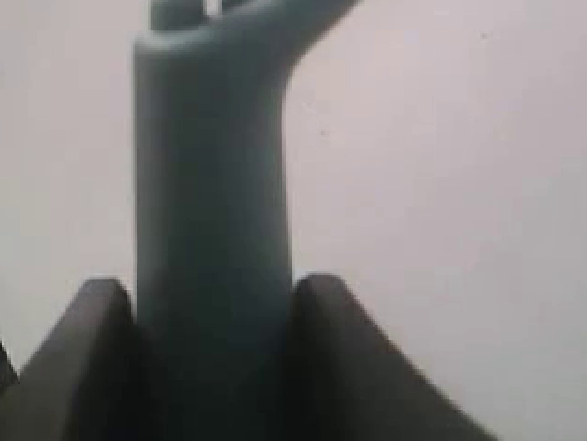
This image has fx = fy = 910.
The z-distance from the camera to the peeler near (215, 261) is 10.5 centimeters.
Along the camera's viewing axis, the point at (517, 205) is 23.1 centimeters out.
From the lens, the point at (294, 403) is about 10.8 centimeters away.
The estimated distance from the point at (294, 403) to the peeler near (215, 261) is 1.9 centimeters.
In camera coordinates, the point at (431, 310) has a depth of 24.1 centimeters.
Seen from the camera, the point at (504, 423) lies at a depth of 23.0 centimeters.
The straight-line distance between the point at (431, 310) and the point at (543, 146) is 5.0 centimeters.
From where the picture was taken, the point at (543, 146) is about 22.9 centimeters away.
